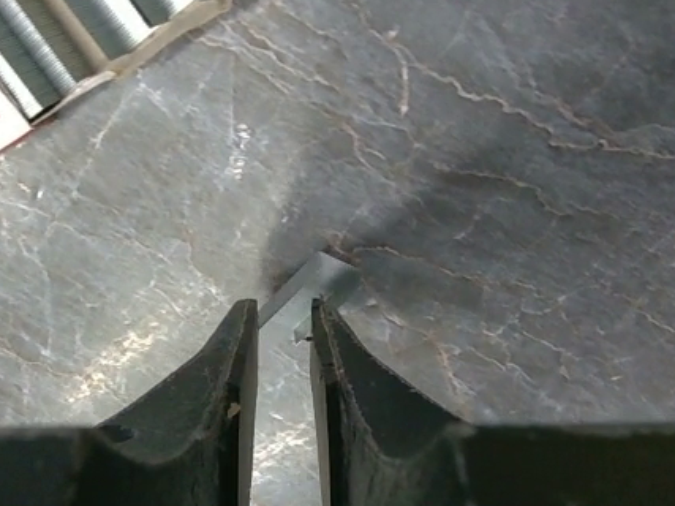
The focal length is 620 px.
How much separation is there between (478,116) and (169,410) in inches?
3.30

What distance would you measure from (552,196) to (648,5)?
0.040 m

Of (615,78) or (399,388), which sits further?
(615,78)

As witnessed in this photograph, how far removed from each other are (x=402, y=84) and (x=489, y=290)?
2.07 inches

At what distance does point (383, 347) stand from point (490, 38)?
0.079 meters

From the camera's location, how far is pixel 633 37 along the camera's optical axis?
4.54 inches

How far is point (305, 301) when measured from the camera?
6.12 inches

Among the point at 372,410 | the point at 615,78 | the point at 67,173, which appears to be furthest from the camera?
the point at 67,173

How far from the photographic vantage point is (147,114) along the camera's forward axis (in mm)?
140

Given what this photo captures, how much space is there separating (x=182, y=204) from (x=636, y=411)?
0.403 ft

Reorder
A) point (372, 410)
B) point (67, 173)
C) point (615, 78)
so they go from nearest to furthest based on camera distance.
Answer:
point (372, 410)
point (615, 78)
point (67, 173)

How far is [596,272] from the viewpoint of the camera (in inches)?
5.53

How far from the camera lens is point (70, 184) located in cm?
15.3

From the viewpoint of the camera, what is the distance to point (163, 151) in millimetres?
144

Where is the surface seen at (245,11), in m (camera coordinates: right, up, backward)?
(-0.019, 0.049, -0.125)

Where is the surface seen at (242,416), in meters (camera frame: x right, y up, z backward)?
(-0.016, -0.027, -0.103)

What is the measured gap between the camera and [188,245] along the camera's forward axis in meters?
0.156

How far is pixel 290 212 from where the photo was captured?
0.480 ft

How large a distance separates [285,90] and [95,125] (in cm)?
4.8

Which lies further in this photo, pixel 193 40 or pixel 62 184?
pixel 62 184

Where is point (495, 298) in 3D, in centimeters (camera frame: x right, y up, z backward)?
(3.7, -1.0, -14.8)

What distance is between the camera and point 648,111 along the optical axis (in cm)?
12.1

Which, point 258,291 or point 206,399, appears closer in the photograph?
point 206,399
